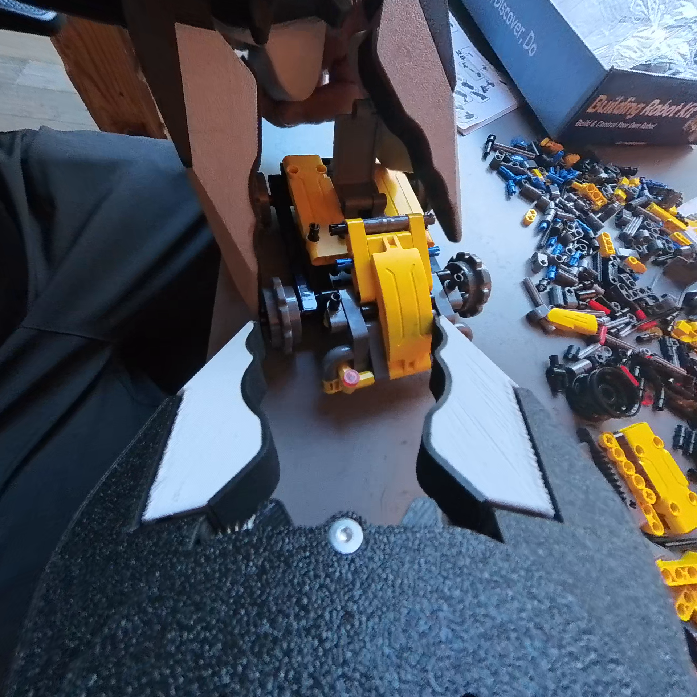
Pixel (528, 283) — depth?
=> 213 millimeters
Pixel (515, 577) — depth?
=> 47 millimeters
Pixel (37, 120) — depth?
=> 1032 millimeters
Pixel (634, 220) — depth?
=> 262 millimeters
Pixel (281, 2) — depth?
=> 105 millimeters
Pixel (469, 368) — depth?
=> 100 millimeters
